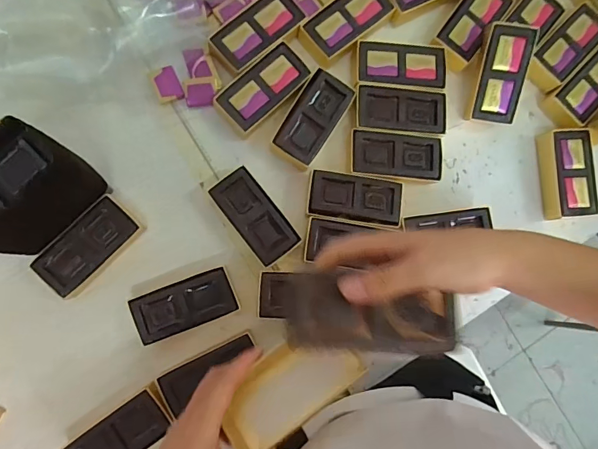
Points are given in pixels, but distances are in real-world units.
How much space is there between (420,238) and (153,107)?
38.3 centimetres

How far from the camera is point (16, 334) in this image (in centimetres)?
46.1

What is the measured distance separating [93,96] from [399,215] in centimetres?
39.5

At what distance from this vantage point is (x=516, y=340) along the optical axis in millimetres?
1288

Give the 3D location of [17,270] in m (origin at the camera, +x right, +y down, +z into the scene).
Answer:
(-0.319, 0.053, 0.466)

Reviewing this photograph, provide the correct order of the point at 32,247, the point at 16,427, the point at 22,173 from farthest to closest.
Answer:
the point at 16,427, the point at 32,247, the point at 22,173

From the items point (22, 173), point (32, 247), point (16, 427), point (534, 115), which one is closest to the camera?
point (22, 173)

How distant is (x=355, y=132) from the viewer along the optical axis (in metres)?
0.503

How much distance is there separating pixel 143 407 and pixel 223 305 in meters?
0.140

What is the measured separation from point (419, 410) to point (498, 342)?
1.112 meters

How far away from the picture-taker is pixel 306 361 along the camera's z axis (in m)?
0.361

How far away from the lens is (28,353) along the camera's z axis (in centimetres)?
46.1

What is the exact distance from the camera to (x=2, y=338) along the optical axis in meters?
0.460

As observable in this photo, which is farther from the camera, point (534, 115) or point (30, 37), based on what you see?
point (534, 115)

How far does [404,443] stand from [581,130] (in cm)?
47.0

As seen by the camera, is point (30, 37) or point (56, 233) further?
point (30, 37)

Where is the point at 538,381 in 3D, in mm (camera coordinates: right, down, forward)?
(754, 496, 1282)

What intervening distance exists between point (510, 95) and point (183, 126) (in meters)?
0.408

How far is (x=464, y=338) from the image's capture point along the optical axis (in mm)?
1281

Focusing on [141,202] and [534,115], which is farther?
[534,115]

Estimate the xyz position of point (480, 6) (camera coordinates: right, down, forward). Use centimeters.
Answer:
(23.5, -28.3, 53.8)

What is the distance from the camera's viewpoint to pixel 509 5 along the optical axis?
54.8cm

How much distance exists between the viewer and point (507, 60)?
0.506 m
